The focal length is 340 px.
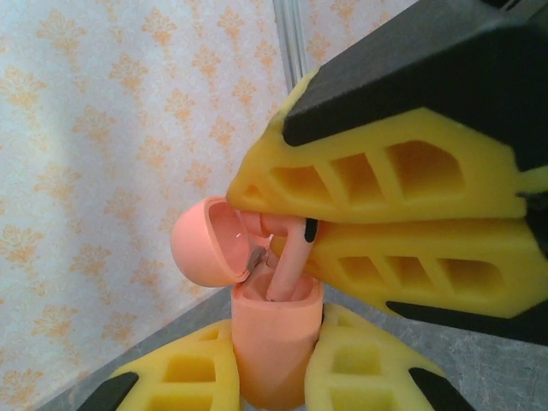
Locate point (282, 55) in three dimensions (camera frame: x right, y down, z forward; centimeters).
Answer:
(2.7, -31.5, 69.9)

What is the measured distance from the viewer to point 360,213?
0.063 meters

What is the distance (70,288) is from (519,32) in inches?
22.38

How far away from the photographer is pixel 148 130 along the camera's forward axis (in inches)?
21.15

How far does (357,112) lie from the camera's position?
49 millimetres

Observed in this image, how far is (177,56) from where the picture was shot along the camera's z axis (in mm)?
553

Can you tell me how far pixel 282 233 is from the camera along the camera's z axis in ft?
0.271

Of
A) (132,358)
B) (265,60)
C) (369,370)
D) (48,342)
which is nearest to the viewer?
(369,370)

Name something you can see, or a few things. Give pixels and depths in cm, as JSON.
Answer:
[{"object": "coral-pink charging case", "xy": [274, 347], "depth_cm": 6.9}]

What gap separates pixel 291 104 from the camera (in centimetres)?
6.5

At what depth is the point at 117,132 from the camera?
506 mm

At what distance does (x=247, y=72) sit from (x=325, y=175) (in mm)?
644

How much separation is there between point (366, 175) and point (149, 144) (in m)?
0.532

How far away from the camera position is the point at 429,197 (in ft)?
0.172

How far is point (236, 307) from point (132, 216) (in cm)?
51.1

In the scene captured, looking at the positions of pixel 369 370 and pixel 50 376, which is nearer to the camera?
pixel 369 370

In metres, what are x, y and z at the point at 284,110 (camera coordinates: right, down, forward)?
(0.003, -0.018, 0.063)

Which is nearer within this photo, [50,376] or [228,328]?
[228,328]
